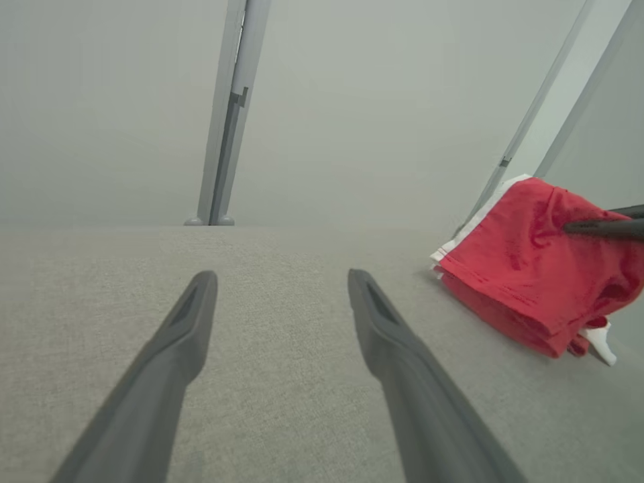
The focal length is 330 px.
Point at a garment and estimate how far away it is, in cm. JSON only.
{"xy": [529, 275], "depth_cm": 33.4}
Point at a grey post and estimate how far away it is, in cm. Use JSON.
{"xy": [228, 115], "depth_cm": 61.8}
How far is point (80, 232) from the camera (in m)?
0.308
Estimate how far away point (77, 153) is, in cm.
51.0
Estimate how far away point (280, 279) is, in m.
0.308
